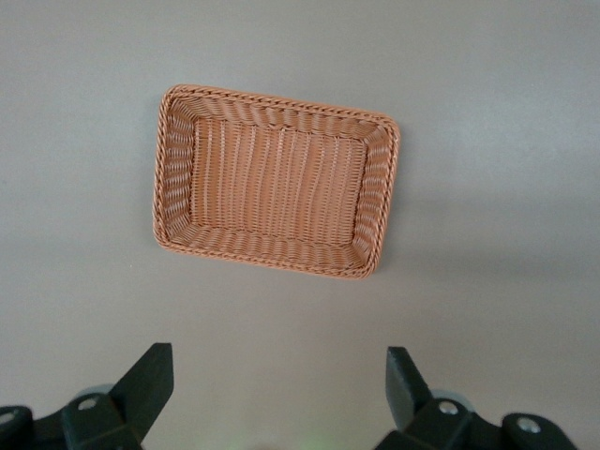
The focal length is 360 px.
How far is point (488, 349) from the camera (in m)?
0.631
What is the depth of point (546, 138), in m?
0.565
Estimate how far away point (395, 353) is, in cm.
14.1
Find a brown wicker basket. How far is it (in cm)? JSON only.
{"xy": [274, 182], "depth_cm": 58.7}
